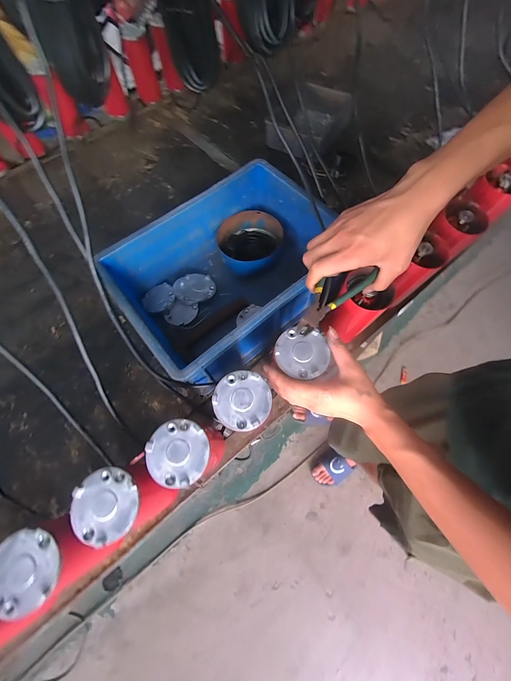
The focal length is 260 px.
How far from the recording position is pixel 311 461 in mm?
1209

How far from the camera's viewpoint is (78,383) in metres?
0.535

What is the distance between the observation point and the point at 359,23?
3.410ft

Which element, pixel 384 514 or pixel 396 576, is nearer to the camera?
pixel 384 514

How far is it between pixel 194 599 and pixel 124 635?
28.4 centimetres

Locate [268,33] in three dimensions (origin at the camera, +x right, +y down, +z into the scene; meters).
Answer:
(0.018, -0.420, 0.358)

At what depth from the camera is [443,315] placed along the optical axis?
149.4 cm

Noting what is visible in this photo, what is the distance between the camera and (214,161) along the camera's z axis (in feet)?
2.588

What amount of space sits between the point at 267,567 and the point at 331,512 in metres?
0.340

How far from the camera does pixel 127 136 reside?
855 millimetres

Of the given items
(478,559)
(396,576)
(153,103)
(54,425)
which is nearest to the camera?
(478,559)

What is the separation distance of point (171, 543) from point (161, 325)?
1.058 m

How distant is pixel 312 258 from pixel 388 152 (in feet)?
2.398

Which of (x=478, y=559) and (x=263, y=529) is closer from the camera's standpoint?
(x=478, y=559)

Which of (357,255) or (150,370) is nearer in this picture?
(357,255)

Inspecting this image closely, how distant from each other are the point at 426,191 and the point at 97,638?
169.9 centimetres

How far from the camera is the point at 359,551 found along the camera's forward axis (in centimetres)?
107.7

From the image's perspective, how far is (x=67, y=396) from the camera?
20.51 inches

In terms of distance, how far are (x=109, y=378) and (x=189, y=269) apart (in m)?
0.298

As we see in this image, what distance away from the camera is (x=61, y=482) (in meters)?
0.462

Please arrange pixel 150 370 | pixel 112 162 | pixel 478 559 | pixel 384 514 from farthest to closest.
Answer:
pixel 112 162
pixel 384 514
pixel 150 370
pixel 478 559

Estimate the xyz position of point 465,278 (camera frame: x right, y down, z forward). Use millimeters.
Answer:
(1278, -380, 1591)

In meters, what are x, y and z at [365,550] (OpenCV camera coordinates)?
(0.454, 0.866, 1.077)
